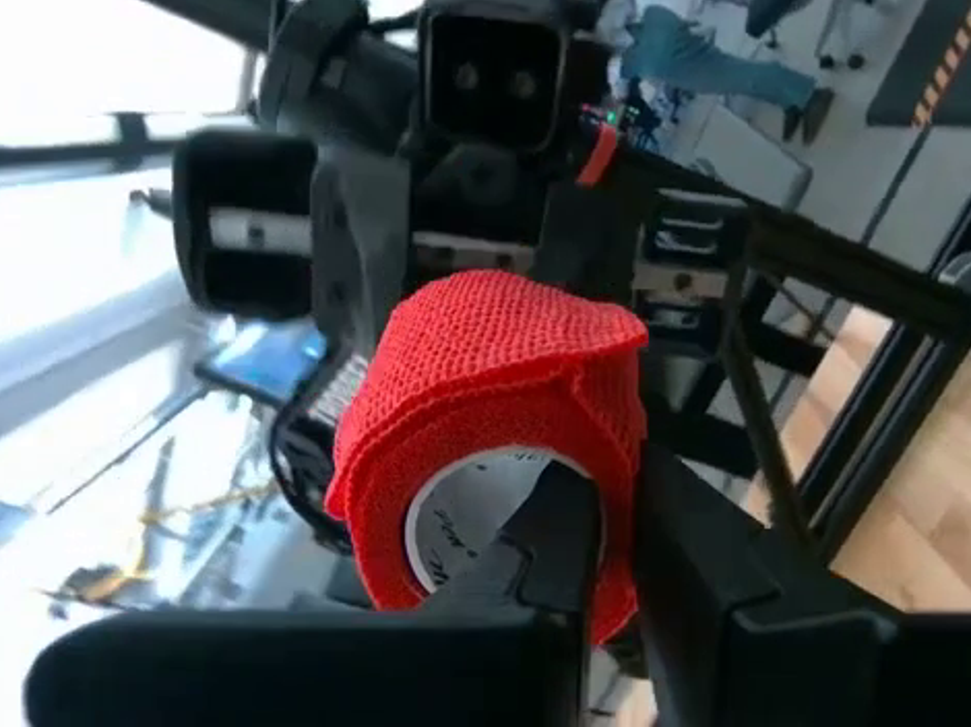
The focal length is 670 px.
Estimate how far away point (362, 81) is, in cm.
26.8
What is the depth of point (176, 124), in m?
2.197
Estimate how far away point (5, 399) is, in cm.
304.6
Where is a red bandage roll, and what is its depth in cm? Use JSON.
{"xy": [496, 393], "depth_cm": 9.1}
